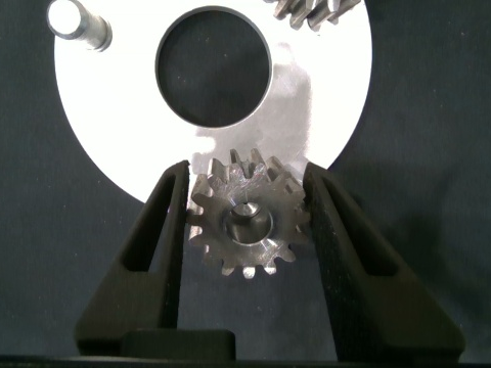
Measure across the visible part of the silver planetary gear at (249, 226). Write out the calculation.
Real size: about 4.3 cm
Edge pixels: (249, 159), (249, 278)
Size in the image = 278 - 159 = 119 px
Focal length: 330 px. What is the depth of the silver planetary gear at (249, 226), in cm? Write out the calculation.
Depth = focal length * real size / size in the image = 330 * 4.3 / 119 = 11.9 cm
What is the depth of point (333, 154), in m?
0.151
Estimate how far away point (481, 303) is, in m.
0.178
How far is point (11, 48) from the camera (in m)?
0.146
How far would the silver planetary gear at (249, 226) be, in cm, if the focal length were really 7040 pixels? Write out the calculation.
Depth = focal length * real size / size in the image = 7040 * 4.3 / 119 = 254.4 cm
